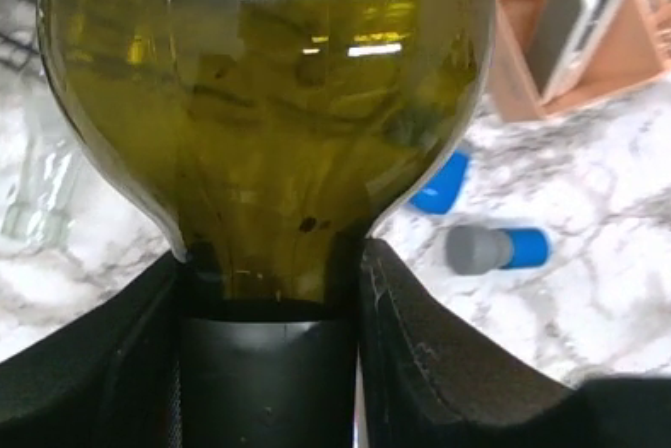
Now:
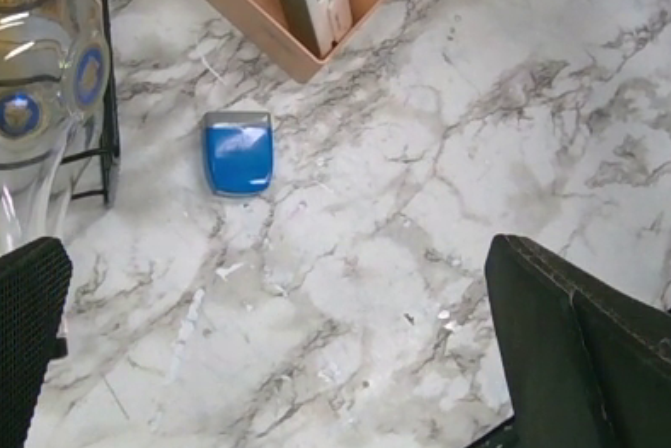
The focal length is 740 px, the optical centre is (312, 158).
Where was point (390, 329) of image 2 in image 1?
hidden
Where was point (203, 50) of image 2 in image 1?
hidden
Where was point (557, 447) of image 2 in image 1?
on the gripper
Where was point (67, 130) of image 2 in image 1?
hidden
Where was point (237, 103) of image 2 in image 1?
hidden
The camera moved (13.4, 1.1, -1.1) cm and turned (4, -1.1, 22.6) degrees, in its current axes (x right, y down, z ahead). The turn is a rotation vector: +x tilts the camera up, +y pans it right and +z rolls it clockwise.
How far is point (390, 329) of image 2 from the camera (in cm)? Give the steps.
Match in image 1: hidden, so can't triangulate
Depth ≈ 49.3 cm
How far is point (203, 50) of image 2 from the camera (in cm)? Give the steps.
Match in image 1: hidden, so can't triangulate
Depth ≈ 49.6 cm
